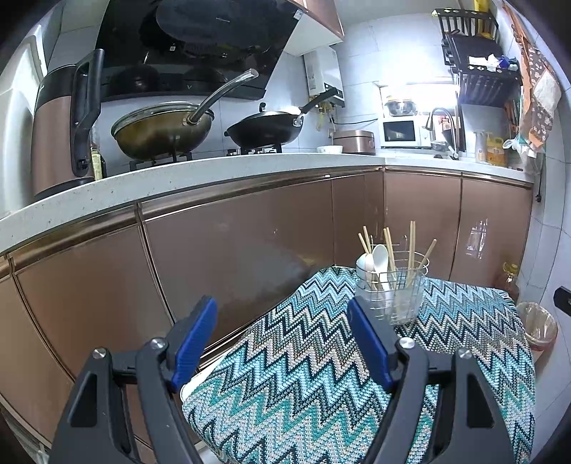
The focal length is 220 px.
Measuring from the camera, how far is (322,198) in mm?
653

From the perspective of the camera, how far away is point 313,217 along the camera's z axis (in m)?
0.63

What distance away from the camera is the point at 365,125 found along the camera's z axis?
153.5 centimetres

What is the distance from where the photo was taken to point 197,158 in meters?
0.91

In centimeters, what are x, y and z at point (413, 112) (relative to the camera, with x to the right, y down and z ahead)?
(99.2, -96.6, 123.4)

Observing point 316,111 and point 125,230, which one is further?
point 316,111

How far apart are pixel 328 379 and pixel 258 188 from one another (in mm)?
395

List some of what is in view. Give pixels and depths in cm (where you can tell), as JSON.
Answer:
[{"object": "teal zigzag cloth", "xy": [303, 386], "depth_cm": 28.5}, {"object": "clear wire-framed utensil holder", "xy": [393, 289]}]

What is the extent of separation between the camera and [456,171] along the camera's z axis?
0.80m

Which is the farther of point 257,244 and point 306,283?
point 306,283

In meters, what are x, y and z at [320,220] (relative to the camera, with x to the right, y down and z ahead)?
(0.117, -0.063, 0.664)

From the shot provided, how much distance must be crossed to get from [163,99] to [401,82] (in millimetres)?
1678

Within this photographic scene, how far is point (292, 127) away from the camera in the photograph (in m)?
0.76

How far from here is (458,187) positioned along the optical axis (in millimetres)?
821

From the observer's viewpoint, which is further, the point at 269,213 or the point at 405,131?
the point at 405,131

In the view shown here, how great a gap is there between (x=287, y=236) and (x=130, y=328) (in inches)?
16.43

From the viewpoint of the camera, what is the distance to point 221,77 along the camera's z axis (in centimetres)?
78.6

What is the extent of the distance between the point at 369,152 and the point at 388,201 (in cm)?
52.9
